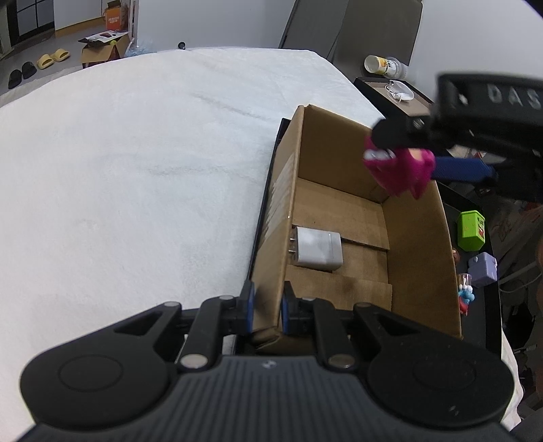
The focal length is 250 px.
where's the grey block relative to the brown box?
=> The grey block is inside the brown box.
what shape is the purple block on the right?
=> roughly a cube
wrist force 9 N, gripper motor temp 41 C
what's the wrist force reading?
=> Wrist force is 9 N.
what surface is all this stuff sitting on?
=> It's on a white tabletop.
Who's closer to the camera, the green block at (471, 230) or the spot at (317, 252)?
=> spot at (317, 252)
